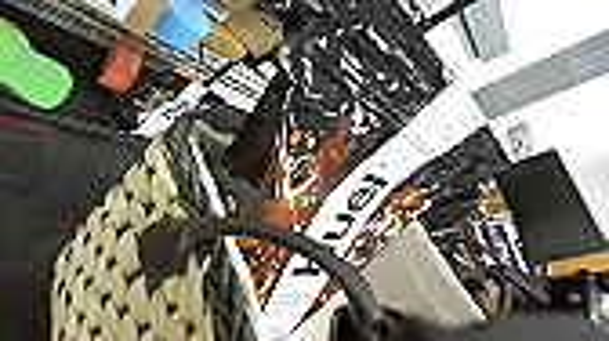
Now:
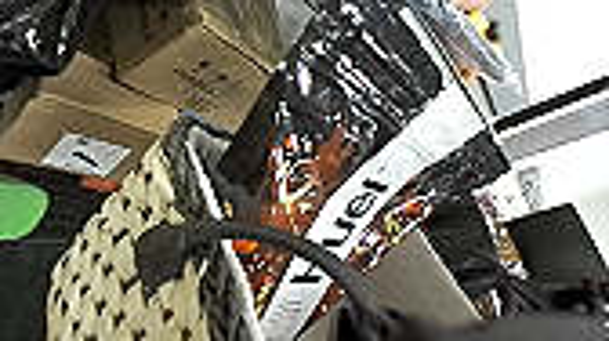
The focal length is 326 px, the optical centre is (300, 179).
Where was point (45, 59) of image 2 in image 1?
out of view
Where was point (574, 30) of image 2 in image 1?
out of view
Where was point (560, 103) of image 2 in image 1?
out of view
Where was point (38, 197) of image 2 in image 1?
[62, 75]
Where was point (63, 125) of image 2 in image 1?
out of view
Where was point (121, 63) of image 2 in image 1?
out of view
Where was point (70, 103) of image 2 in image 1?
out of view
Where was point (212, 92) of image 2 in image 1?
out of view
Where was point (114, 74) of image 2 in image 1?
out of view
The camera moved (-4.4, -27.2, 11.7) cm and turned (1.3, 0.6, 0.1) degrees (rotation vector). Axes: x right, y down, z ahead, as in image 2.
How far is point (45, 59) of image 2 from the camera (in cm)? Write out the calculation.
Match in image 1: out of view, so can't triangulate
Depth ≈ 30.2 cm
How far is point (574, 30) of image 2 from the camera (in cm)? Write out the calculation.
Match in image 1: out of view, so can't triangulate
Depth ≈ 112.4 cm
